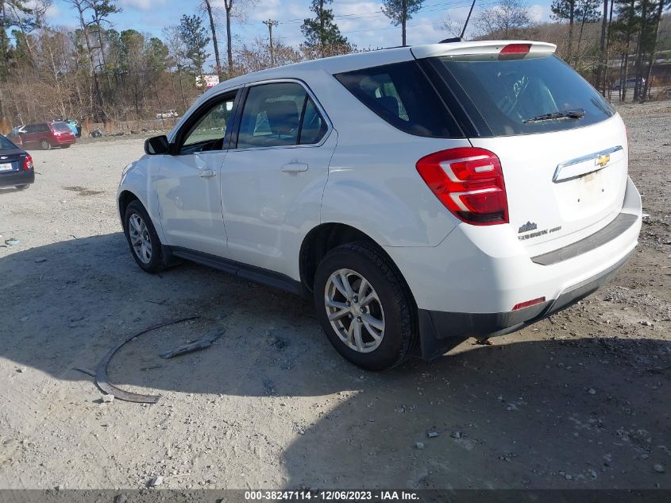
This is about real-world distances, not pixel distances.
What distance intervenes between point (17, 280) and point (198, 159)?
2.82m

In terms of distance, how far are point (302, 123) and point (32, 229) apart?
6704mm

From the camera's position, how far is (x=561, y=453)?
2744mm

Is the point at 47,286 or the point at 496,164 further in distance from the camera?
the point at 47,286

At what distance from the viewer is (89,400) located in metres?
3.56

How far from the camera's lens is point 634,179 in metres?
8.70

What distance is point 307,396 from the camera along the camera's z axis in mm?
3422

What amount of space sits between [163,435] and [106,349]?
1.39 m

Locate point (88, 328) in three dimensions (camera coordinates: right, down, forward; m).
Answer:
(-2.03, 0.63, 4.66)

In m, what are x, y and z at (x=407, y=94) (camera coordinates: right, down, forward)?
(0.40, -0.88, 3.16)

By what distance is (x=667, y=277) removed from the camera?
473 cm

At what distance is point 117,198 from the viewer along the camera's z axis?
6.22m

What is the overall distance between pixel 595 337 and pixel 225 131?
3153 millimetres

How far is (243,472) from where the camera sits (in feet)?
9.19

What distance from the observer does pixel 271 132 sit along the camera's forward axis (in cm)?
406

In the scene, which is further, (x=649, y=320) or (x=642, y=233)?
(x=642, y=233)

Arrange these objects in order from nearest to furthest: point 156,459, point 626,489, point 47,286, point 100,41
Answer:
1. point 626,489
2. point 156,459
3. point 47,286
4. point 100,41

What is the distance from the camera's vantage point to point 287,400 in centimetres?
340

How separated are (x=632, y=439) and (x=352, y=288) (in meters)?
1.71

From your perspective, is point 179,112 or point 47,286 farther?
point 179,112

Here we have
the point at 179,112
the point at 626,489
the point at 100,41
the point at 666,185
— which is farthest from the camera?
the point at 100,41

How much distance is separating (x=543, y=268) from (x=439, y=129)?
90 centimetres

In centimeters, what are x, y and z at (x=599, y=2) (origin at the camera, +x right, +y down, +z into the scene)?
(2278, -2148, 4884)
